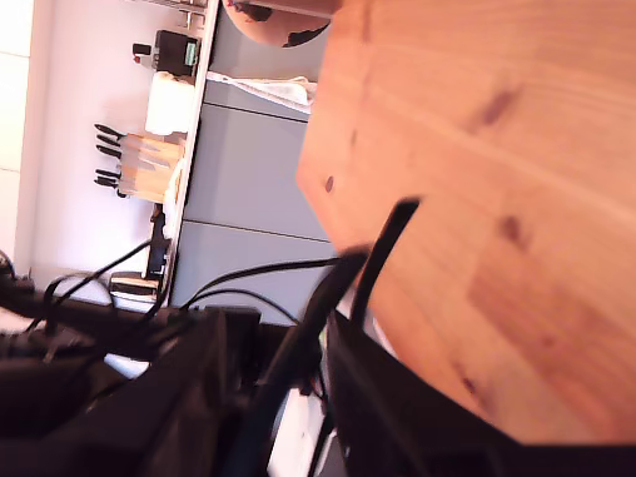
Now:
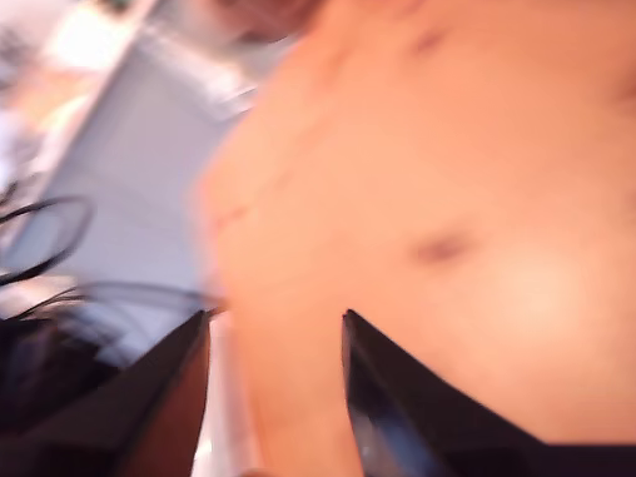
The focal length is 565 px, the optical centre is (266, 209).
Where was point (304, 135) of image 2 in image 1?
[360, 89]
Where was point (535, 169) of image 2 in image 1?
[545, 4]
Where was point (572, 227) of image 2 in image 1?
[586, 32]
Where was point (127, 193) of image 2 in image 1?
[248, 228]
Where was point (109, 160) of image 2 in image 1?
[223, 205]
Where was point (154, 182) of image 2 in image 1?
[268, 209]
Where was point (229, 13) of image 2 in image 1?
[270, 22]
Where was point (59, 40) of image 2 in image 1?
[147, 119]
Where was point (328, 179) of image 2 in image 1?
[389, 113]
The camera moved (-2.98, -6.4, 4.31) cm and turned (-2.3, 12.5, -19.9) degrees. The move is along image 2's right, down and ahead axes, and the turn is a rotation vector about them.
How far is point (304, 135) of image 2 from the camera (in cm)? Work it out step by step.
Match in image 1: (360, 89)
Lens distortion: small
Without the rotation = (360, 89) rotated by (2.3, -12.5, 19.9) degrees = (277, 86)
Disparity in y = 86 - 135 = -49 px
Pixels from centre = 86 - 209 = -123 px
Depth = (focal length · move down - pixels from centre · move ahead) / disparity = (565 · (-6.4) - (-123) · 4.31) / (-49) = (-3616 - (-530.13)) / (-49) = -3085.87 / (-49) = 63.0 cm
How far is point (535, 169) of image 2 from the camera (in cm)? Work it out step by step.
Match in image 1: (545, 4)
Lens distortion: small
Without the rotation = (545, 4) rotated by (2.3, -12.5, 19.9) degrees = (460, 77)
Disparity in y = 77 - 169 = -92 px
Pixels from centre = 77 - 209 = -132 px
Depth = (focal length · move down - pixels from centre · move ahead) / disparity = (565 · (-6.4) - (-132) · 4.31) / (-92) = (-3616 - (-568.92)) / (-92) = -3047.08 / (-92) = 33.1 cm
